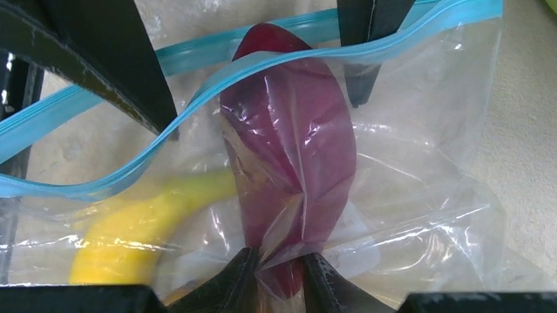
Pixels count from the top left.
Prompt: What's the spacing between the jaw tips and the yellow banana at (117, 256)? (in inches) Use a full sentence.
Response: Measured at the fingertips, my distance to the yellow banana at (117, 256) is 3.9 inches.

Prompt: Are the gripper fingertips closer than 2.1 inches to the blue zipper strip at (471, 5)? Yes or no?
Response: no

Prompt: Compute the depth of the bag at (414, 238) in camera coordinates. (in inches) Use a full sentence.
Response: The bag at (414, 238) has a depth from the camera of 7.2 inches.

Prompt: teleop check: sideways distance from claw to the bag at (414, 238)? (in inches) Use a full sentence.
Response: Relative to the jaws, the side-to-side position of the bag at (414, 238) is 2.6 inches right.

